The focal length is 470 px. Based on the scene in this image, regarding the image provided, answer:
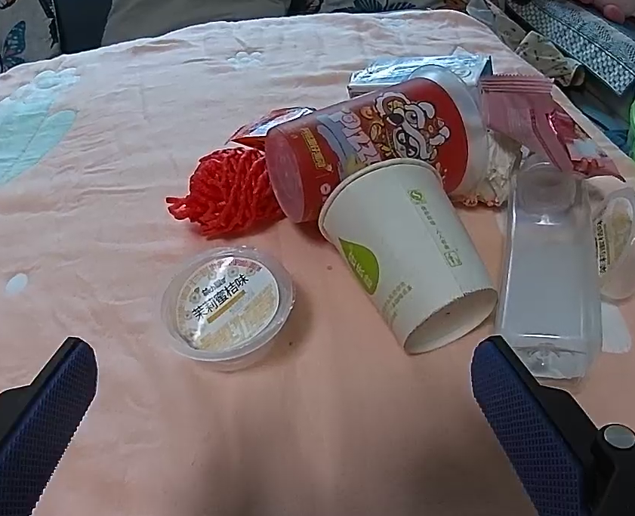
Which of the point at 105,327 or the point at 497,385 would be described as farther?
the point at 105,327

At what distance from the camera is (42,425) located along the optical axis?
0.258 ft

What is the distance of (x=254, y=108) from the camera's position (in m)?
0.408

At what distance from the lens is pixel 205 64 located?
483 millimetres

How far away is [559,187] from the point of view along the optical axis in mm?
262

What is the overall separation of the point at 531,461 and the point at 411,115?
0.674ft

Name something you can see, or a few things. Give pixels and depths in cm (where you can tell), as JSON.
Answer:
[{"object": "red snack tub", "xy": [368, 143], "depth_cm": 24.0}, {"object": "red mesh ball", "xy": [225, 192]}, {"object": "small lidded jelly cup", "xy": [226, 305], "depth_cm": 23.1}, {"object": "white paper cup", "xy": [406, 252], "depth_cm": 21.3}, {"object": "pink blanket-covered table", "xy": [100, 180], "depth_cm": 34.3}, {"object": "clear bottle", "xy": [550, 267]}]

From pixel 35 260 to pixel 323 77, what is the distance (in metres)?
0.321

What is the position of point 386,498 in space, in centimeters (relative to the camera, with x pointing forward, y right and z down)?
(18.3, 3.2, 10.5)

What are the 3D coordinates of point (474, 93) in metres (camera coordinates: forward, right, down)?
(0.262, 0.098, -0.099)

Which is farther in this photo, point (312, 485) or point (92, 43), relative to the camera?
point (92, 43)

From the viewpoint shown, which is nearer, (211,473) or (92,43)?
(211,473)

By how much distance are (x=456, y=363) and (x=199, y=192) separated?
176mm

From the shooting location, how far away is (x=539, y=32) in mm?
1126

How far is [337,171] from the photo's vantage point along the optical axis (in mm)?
238

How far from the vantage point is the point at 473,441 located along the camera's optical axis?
19.9 centimetres

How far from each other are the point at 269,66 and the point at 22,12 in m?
1.031

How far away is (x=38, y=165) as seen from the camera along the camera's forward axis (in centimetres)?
36.6
